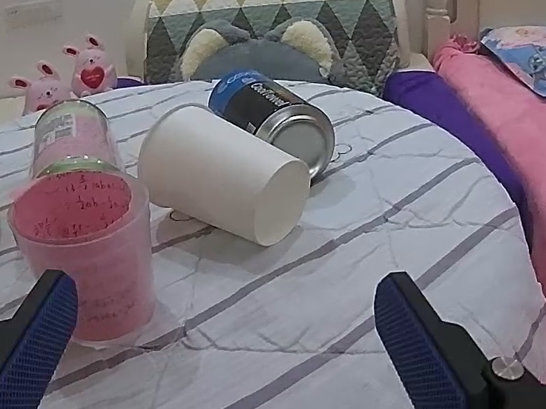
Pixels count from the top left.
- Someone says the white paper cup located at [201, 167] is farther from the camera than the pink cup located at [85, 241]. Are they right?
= yes
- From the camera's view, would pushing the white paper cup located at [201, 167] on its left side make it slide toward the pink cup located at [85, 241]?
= no
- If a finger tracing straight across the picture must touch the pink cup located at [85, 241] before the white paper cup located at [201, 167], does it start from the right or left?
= left
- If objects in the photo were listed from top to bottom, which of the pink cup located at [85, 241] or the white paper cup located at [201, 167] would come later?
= the pink cup
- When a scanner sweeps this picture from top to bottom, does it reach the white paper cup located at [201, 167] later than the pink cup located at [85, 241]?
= no
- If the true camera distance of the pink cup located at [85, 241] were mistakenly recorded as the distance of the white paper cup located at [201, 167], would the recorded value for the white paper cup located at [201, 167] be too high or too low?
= too low
